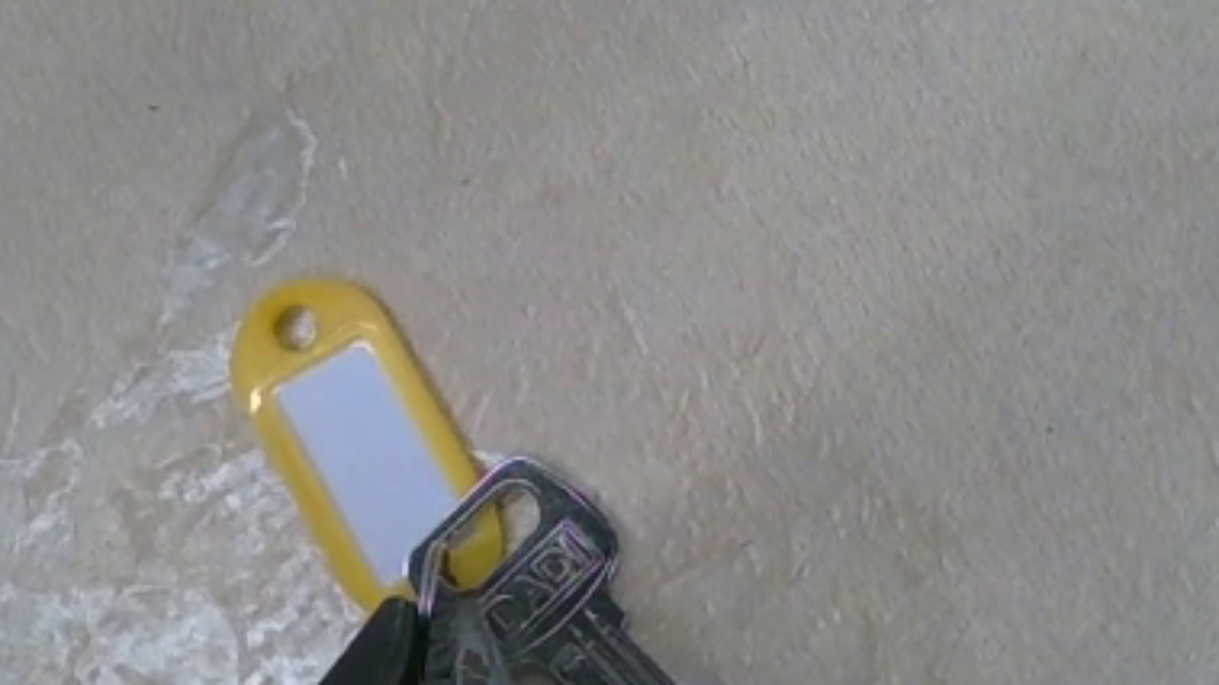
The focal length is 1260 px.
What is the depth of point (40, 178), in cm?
17.7
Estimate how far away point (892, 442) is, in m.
0.150
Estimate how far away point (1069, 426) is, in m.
0.147
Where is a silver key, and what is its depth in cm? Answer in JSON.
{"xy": [551, 609], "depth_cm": 15.5}
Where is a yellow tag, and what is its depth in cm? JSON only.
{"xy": [371, 458], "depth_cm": 16.2}
